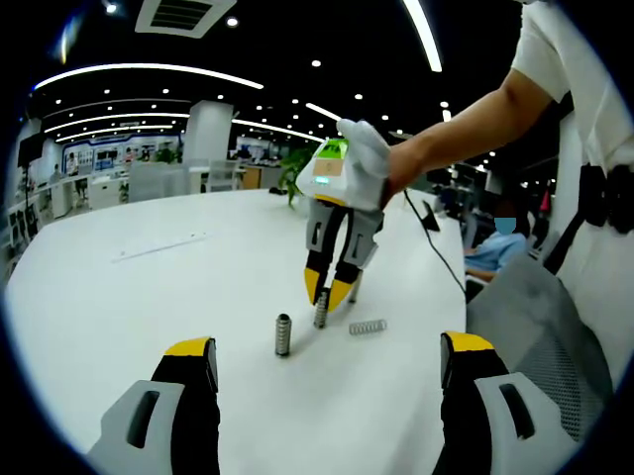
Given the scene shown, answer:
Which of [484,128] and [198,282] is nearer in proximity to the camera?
[484,128]

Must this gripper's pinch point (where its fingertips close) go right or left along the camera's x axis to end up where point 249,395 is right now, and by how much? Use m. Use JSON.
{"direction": "left", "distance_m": 0.076}

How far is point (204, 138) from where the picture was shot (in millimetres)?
4221

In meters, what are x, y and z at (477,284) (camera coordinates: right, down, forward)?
(0.761, 0.213, 0.826)

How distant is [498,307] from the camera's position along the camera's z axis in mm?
260

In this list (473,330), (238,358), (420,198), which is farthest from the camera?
(420,198)

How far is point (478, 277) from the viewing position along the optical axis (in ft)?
2.836

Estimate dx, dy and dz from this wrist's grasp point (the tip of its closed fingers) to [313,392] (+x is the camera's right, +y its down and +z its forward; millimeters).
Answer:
(-15, 93, 56)

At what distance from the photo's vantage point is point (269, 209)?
819 millimetres

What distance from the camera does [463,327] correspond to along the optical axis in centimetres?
28.6

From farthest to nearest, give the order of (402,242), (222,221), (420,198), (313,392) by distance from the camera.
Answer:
(420,198) > (402,242) > (222,221) > (313,392)

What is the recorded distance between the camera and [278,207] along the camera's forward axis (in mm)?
872

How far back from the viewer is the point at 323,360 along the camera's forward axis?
0.213 m

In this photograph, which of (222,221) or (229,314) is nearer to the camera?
(229,314)

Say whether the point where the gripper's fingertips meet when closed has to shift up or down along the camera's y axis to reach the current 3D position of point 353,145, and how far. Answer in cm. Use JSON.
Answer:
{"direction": "up", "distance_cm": 13.5}

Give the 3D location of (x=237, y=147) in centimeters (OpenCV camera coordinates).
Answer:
(-254.1, -272.7, 529.5)

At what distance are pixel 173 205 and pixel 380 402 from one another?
92.2 cm

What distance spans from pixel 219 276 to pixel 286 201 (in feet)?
2.420

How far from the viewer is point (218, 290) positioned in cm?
29.6

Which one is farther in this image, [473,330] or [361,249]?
[473,330]

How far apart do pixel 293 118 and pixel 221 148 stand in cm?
226.0

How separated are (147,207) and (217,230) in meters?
0.464

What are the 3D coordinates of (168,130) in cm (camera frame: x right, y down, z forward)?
(-454.3, -325.7, 420.8)

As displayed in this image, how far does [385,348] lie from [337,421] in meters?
0.123

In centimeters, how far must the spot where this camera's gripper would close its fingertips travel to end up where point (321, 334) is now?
15.1

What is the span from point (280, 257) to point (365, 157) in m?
0.330

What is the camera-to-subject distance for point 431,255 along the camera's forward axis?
0.599m
